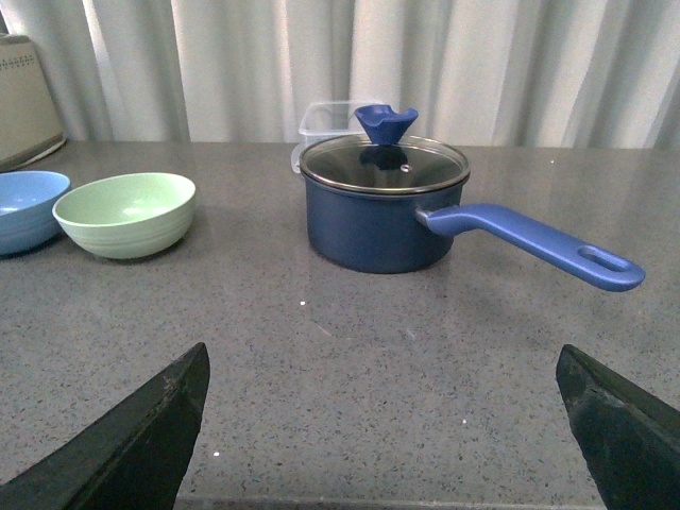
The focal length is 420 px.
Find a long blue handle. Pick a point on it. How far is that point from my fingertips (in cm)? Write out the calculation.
Where the fingertips would meet: pixel (373, 355), depth ≈ 10.0 cm
Long blue handle: pixel (593, 265), depth ≈ 25.0 cm
Ahead = object depth - fingertip depth = 25.0 - 10.0 = 15.0 cm
Right of the fingertips ≈ 14.3 cm
Down from the fingertips ≈ -2.0 cm
Straight-line distance = sqrt(ahead^2 + right^2 + down^2) = sqrt(15.0^2 + 14.3^2 + (-2.0)^2) = 20.8 cm
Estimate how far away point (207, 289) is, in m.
0.397
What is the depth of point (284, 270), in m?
0.424
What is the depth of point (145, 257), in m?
0.447
